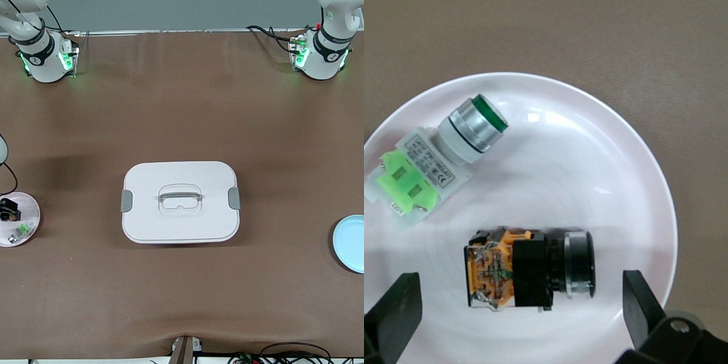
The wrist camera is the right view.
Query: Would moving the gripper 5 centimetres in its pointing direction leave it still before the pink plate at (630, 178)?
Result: No
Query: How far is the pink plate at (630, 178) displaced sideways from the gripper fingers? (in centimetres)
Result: Probably 6 centimetres to the right.
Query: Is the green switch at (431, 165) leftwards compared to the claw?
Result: Yes
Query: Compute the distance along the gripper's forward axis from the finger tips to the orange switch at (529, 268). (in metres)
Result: Around 0.01 metres forward.
